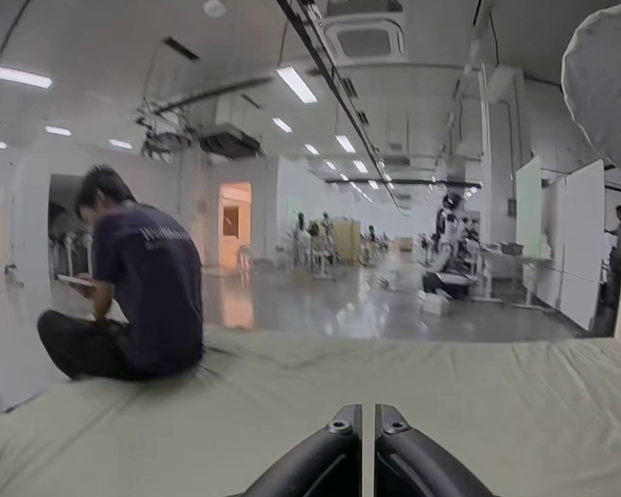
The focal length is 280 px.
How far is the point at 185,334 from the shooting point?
0.787 metres

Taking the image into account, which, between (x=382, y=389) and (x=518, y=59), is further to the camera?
(x=518, y=59)

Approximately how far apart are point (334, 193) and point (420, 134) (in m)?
2.860

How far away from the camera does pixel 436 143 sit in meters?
6.911

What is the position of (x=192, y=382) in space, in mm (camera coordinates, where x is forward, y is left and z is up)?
(699, 344, -355)

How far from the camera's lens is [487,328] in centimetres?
239.1

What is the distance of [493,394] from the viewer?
54.6cm

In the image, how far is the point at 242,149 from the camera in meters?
7.190

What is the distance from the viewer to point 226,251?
7.668 m

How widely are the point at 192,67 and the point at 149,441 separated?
6.907 m

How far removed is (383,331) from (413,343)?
1684mm

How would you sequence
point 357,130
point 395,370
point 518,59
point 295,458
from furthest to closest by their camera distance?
point 357,130, point 518,59, point 395,370, point 295,458

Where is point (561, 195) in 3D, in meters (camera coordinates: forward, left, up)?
(2.631, -3.121, 0.810)

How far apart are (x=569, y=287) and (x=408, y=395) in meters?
3.255

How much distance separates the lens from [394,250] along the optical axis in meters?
6.709

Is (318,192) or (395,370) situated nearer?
(395,370)

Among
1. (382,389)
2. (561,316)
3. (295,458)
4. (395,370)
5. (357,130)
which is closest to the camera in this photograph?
(295,458)

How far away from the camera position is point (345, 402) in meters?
0.602

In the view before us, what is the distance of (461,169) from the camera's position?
649.9 centimetres

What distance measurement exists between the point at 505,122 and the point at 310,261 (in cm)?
549.1

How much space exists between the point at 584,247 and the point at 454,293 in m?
1.933

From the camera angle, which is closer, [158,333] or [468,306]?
[158,333]

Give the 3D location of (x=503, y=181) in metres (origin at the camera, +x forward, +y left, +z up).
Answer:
(4.938, -3.944, 1.548)
